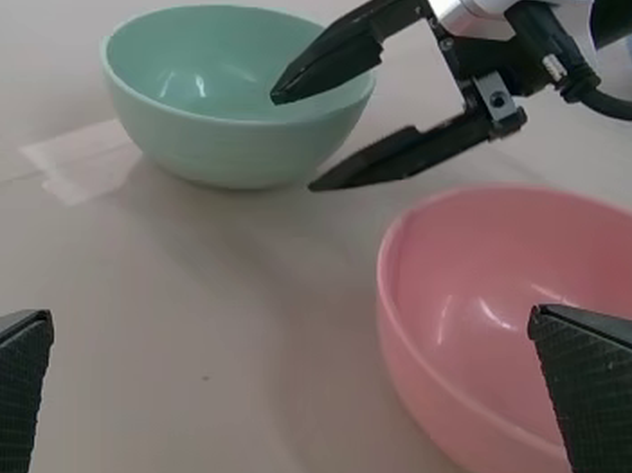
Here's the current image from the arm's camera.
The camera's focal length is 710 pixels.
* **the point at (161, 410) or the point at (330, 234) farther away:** The point at (330, 234)
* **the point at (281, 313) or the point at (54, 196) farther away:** The point at (54, 196)
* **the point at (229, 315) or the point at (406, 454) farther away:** The point at (229, 315)
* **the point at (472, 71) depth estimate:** 10.9 inches
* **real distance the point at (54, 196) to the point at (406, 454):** 8.1 inches
